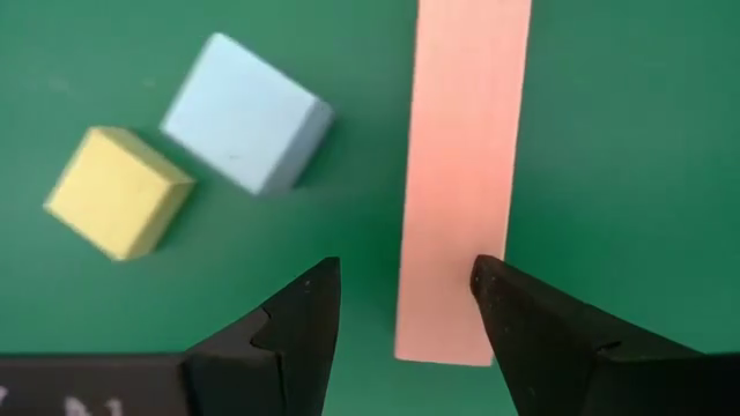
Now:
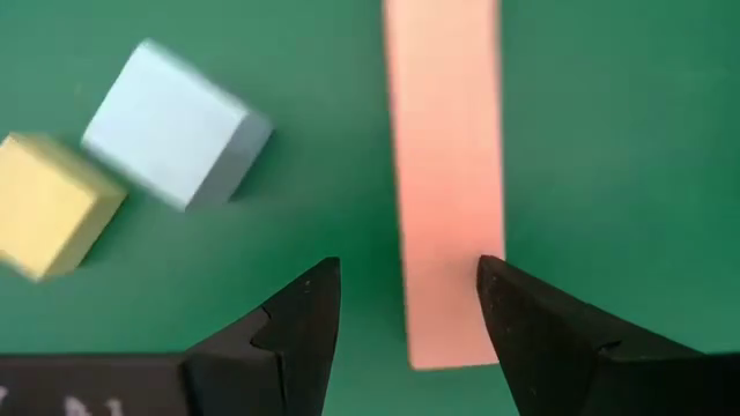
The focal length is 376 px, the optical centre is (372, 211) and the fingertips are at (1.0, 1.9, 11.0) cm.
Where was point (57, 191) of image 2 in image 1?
[133, 178]
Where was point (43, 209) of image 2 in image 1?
[120, 195]
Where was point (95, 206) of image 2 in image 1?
[168, 193]
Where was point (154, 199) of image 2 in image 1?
[224, 185]
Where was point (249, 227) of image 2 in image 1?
[306, 215]
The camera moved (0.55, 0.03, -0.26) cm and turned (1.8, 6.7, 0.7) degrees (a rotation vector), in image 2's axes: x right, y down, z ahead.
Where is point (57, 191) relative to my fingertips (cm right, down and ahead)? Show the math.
In image 1: (133, 178)
Lens distortion: small
Corrected for the turn = (133, 178) rotated by (-1.8, -6.7, -0.7) degrees = (66, 191)
Shift in x = 66 - 57 = 9 px, too small to triangulate
Estimated depth ≈ 9.9 cm
Right of the camera = (x - centre x) · depth / focal length = (57 - 372) · 9.9 / 376 = -8.3 cm
Down from the camera = (y - centre y) · depth / focal length = (191 - 211) · 9.9 / 376 = -0.5 cm
Offset = (right, down, depth) - fingertips = (-8.3, -0.5, 9.9) - (1.0, 1.9, 11.0) = (-9.3, -2.4, -1.1) cm
Between the fingers? no
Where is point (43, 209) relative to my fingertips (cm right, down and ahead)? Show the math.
In image 1: (120, 195)
Lens distortion: small, but there's too little parallax to triangulate reliably
Estimated depth ≈ 9.9 cm
Right of the camera ≈ -8.8 cm
Down from the camera ≈ -0.1 cm
Offset = (right, down, depth) - fingertips = (-8.8, -0.1, 9.9) - (1.0, 1.9, 11.0) = (-9.8, -2.0, -1.1) cm
Between the fingers? no
